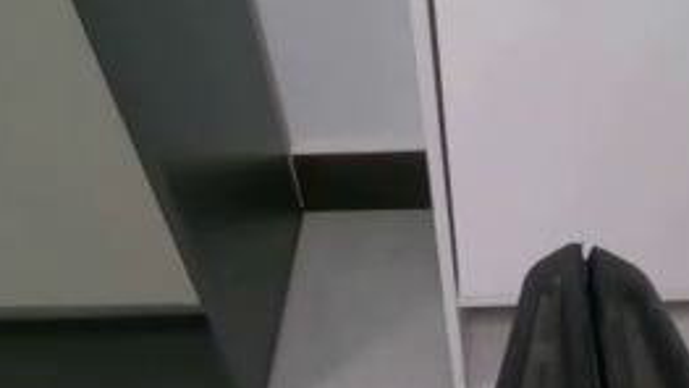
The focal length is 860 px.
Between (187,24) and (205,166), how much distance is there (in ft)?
0.291

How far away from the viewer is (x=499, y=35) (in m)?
0.437

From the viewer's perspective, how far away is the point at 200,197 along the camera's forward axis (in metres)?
0.585

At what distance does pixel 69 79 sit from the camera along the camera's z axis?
0.492m

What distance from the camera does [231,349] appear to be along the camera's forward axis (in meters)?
0.624

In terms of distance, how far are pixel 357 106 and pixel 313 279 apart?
0.503 ft

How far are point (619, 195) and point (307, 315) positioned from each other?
12.74 inches

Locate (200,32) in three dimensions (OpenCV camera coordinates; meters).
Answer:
(-0.089, -0.103, 0.609)

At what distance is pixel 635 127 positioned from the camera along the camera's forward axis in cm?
46.1

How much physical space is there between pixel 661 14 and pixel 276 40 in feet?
1.252

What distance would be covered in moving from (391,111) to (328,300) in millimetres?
170

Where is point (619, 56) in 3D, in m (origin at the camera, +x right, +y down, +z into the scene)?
(0.141, -0.071, 0.435)

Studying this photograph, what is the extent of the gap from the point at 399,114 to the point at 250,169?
14.7 centimetres

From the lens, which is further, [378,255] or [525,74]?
[378,255]

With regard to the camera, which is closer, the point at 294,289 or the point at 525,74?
the point at 525,74

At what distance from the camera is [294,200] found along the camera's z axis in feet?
2.614

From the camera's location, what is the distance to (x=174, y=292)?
0.593 m

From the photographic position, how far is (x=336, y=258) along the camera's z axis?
0.779 m

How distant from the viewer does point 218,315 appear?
60.2 centimetres

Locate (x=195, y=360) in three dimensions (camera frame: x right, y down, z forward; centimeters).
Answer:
(-11.3, 13.0, 69.0)
